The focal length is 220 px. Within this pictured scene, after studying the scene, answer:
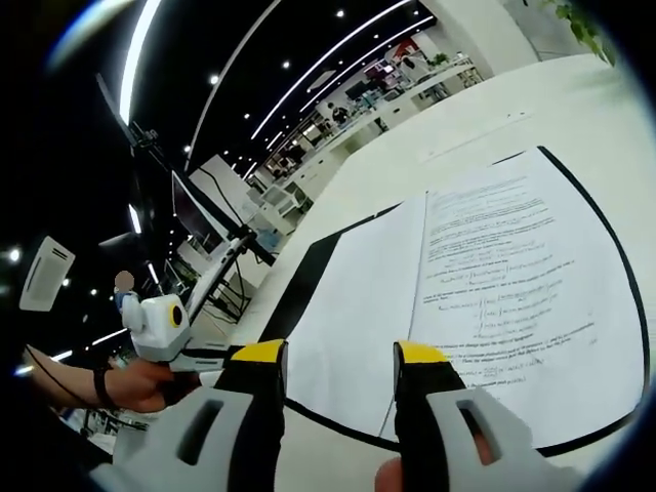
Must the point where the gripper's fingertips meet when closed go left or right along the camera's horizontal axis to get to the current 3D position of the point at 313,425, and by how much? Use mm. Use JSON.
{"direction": "left", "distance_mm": 26}

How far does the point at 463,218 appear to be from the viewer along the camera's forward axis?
0.202 meters

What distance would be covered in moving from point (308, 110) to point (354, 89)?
1418 mm

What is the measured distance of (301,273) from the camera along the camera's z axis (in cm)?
42.4

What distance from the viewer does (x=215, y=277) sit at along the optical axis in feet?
1.469

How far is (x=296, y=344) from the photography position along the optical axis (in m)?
0.265

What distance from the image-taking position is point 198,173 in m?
3.811

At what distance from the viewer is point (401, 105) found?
176.3cm

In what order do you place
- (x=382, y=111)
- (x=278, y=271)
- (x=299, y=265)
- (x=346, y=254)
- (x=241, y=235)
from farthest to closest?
1. (x=382, y=111)
2. (x=241, y=235)
3. (x=278, y=271)
4. (x=299, y=265)
5. (x=346, y=254)

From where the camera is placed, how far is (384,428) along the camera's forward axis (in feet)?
0.363

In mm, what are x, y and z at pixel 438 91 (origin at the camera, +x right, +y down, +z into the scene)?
(2006, -3138, 3056)

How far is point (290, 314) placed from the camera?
1.116 feet

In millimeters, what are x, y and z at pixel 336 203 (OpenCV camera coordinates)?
(1, -133, 597)

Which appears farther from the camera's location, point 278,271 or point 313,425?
point 278,271

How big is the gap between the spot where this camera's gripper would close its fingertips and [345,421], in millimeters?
77

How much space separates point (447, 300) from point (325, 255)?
0.271 metres

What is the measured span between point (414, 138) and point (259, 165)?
5328 millimetres

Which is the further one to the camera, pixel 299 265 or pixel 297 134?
pixel 297 134

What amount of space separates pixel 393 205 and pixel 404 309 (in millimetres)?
217

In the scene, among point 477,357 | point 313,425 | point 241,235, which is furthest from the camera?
point 241,235

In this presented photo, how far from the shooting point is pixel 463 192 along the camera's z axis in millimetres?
228

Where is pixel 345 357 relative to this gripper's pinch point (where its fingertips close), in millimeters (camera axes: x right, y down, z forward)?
(5, 41, 66)

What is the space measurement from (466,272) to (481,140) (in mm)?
291

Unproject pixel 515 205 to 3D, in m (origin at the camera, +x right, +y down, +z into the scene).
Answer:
(0.175, -0.045, 0.156)

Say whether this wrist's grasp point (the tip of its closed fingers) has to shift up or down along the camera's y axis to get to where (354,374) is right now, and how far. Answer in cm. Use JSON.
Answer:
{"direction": "down", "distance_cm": 4.7}

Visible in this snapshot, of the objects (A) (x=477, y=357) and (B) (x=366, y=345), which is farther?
(B) (x=366, y=345)

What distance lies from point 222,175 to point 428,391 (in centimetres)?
510.3
